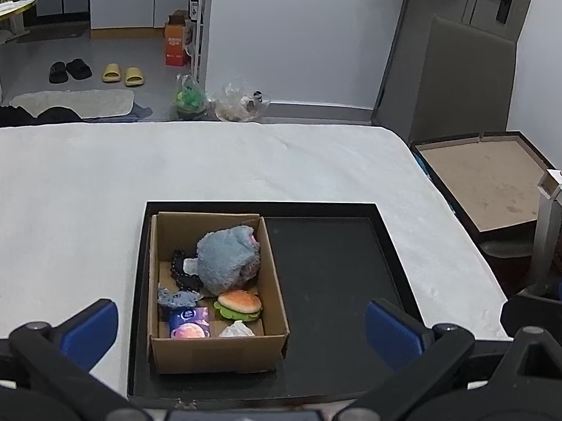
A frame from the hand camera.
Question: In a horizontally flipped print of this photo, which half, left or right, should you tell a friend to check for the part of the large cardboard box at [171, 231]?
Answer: Right

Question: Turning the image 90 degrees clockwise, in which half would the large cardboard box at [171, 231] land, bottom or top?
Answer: Top

